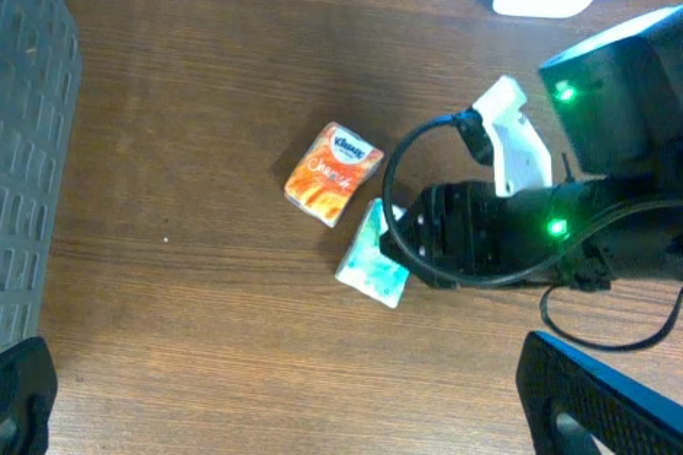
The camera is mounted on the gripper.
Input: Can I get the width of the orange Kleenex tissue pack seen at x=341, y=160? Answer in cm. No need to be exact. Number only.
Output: 5
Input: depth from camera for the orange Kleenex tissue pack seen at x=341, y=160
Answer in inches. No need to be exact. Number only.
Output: 16
